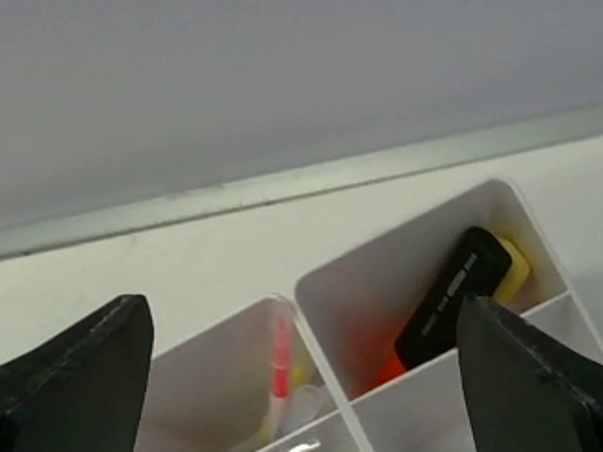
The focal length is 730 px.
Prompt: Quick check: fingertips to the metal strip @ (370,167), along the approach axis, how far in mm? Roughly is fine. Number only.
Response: 247

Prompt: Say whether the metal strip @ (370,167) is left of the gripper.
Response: No

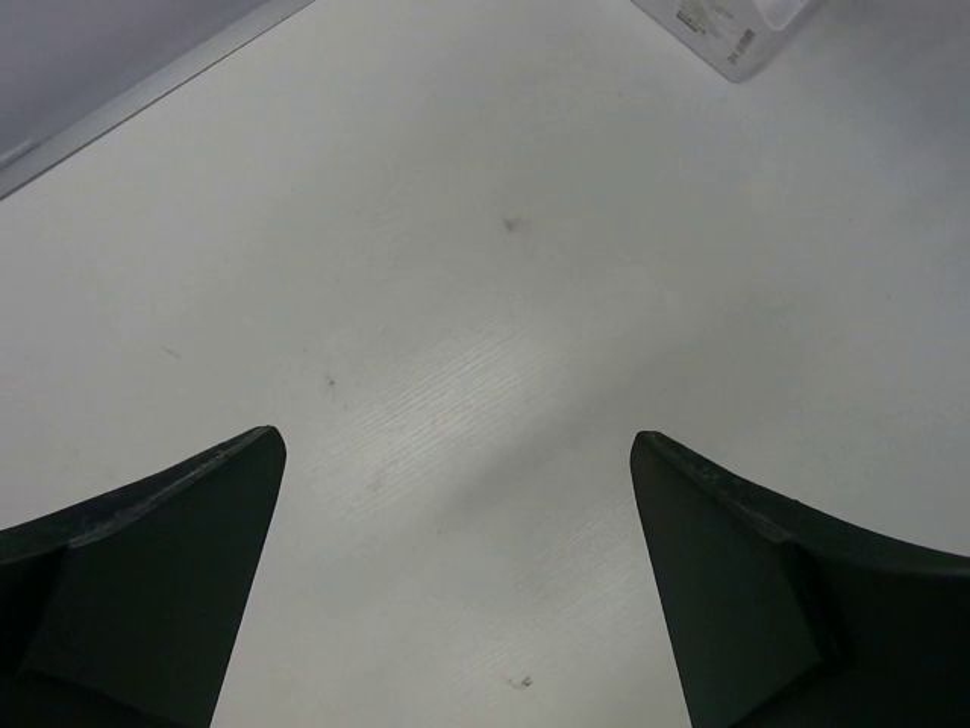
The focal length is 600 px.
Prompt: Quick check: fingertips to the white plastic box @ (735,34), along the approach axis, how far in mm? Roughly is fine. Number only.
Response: 400

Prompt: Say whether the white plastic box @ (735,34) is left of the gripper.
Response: No

